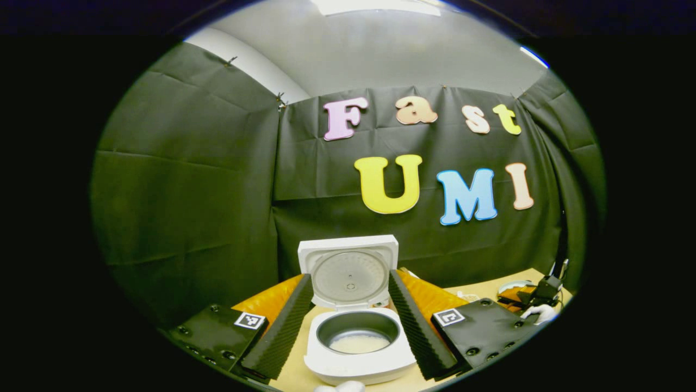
[request] What's the z-distance of the desk at x=478, y=291 from the camera?
[reply] I'd say 51.3 centimetres.
[request] What's the z-distance of the spot at pixel x=490, y=256 from the camera?
[reply] I'd say 69.0 centimetres.
[request] What's the z-distance of the spot at pixel x=334, y=80 from the camera?
[reply] I'd say 218.9 centimetres.
[request] What's the z-distance of the spot at pixel x=282, y=165 from the camera?
[reply] I'd say 103.9 centimetres.
[request] What's the z-distance of the spot at pixel x=307, y=81 from the camera?
[reply] I'd say 220.9 centimetres.
[request] What's the z-distance of the spot at pixel x=403, y=73 from the camera?
[reply] I'd say 187.6 centimetres.
[request] How far is the spot at pixel x=222, y=265 from me, looking through this camera?
[reply] About 58.1 centimetres from the camera.
[request] quick q: the spot at pixel x=335, y=232 under 120 centimetres from the cam? (yes/no)
[reply] Yes
